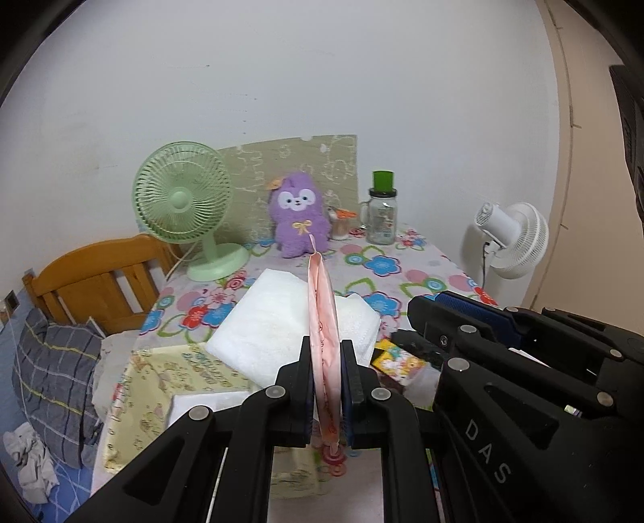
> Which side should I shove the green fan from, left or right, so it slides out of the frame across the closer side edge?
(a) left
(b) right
(b)
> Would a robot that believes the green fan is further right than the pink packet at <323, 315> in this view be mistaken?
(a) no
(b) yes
(b)
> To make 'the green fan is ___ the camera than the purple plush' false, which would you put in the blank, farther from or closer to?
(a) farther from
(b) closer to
(a)
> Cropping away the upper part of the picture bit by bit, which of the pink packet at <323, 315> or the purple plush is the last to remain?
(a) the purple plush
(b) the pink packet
(b)
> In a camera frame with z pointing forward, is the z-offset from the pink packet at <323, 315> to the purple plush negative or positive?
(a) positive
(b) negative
(a)
